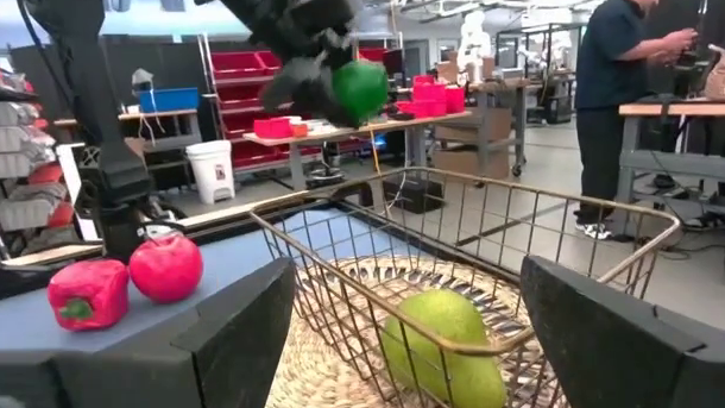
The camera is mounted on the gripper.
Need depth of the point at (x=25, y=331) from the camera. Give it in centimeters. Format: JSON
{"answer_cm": 42.9}
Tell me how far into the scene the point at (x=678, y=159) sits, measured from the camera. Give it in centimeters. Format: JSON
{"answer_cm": 218.8}
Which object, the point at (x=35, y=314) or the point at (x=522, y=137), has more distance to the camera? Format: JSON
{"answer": "point at (x=522, y=137)"}
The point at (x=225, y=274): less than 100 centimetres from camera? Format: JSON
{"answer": true}
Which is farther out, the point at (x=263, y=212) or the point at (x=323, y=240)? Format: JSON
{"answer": "point at (x=263, y=212)"}
